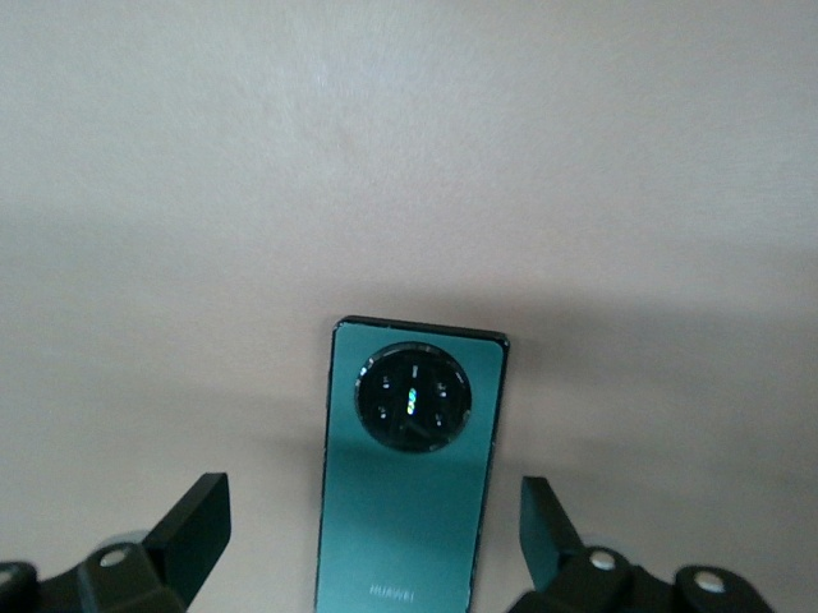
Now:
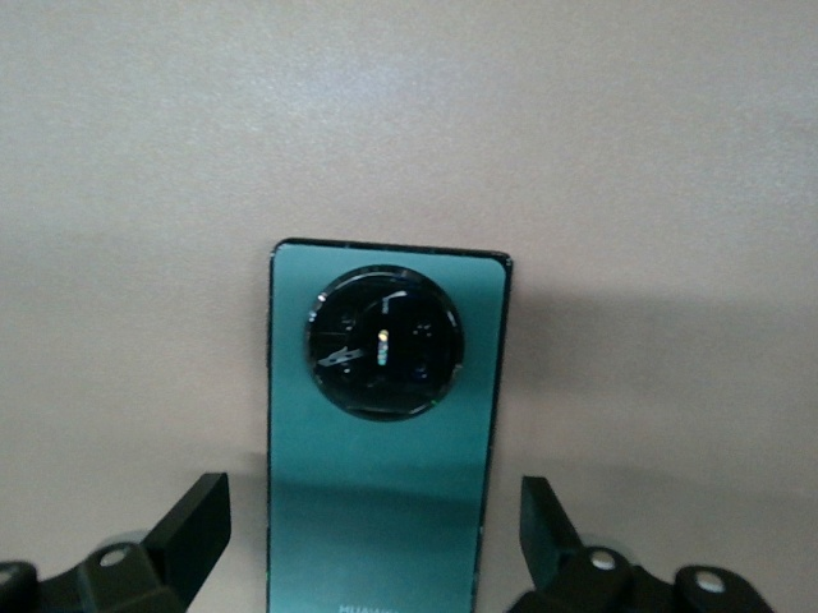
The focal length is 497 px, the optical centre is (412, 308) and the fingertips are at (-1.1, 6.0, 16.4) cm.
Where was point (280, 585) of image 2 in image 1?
[328, 568]
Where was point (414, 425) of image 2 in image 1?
[433, 457]
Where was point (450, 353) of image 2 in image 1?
[460, 406]
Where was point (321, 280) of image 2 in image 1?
[369, 350]
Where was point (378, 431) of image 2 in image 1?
[406, 461]
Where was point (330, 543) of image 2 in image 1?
[366, 539]
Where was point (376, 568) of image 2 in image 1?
[399, 561]
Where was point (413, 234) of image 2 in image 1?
[437, 313]
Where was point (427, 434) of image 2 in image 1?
[442, 464]
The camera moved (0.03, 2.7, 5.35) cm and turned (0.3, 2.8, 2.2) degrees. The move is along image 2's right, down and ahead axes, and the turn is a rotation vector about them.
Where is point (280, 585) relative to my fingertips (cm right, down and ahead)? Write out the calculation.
In image 1: (328, 568)
Lens distortion: small
Corrected for the turn = (328, 568) rotated by (-0.3, -2.8, -2.2) degrees = (313, 577)
Parallax in x = 313 − 280 = 33 px
Pixels from centre = 313 − 412 = -99 px
Depth = (focal length × move right − pixels from centre × move ahead) / parallax = (497 × 0.03 − (-99) × 5.35) / 33 = (14.91 − (-529.65)) / 33 = 544.56 / 33 = 16.5 cm
Right of the camera = (x − centre x) × depth / focal length = (280 − 412) × 16.5 / 497 = -4.4 cm
Down from the camera = (y − centre y) × depth / focal length = (585 − 308) × 16.5 / 497 = 9.2 cm
Offset = (right, down, depth) − fingertips = (-4.4, 9.2, 16.5) − (-1.1, 6.0, 16.4) = (-3.3, 3.2, 0.1) cm
Would the fingertips close on that exact spot? no
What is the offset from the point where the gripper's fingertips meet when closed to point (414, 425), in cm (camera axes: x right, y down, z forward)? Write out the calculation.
In image 1: (433, 457)
Lens distortion: small
Corrected for the turn = (433, 457) rotated by (-0.3, -2.8, -2.2) degrees = (414, 459)
Parallax in y = 459 − 425 = 34 px
Pixels from centre = 459 − 308 = 151 px
Depth = (focal length × move down − pixels from centre × move ahead) / parallax = (497 × 2.7 − 151 × 5.35) / 34 = (1341.9 − 807.85) / 34 = 534.05 / 34 = 15.7 cm
Right of the camera = (x − centre x) × depth / focal length = (414 − 412) × 15.7 / 497 = 0.1 cm
Down from the camera = (y − centre y) × depth / focal length = (425 − 308) × 15.7 / 497 = 3.7 cm
Offset = (right, down, depth) − fingertips = (0.1, 3.7, 15.7) − (-1.1, 6.0, 16.4) = (1.2, -2.3, -0.7) cm
Would the fingertips close on that exact spot? no
